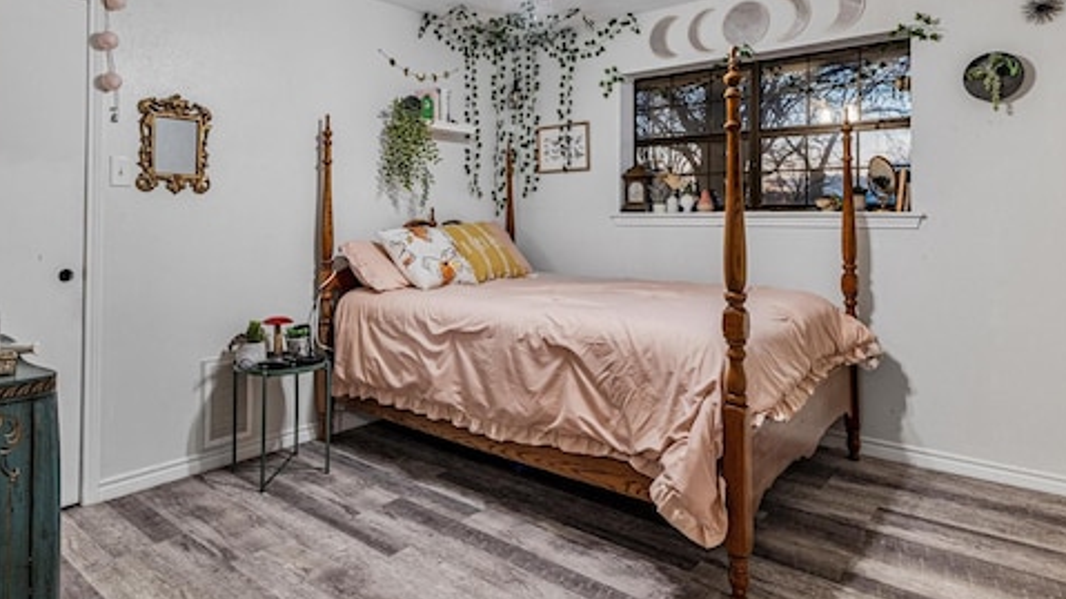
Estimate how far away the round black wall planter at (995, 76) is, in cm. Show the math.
Edge pixels: (961, 79), (1027, 78)
Physical size ~ 29.9 cm
Size in the image = sqrt((1027 - 961)**2 + (79 - 78)**2) = 66 px
Focal length ~ 670 px
Depth = focal length * physical size / size in the image = 670 * 29.9 / 66 = 303.5 cm
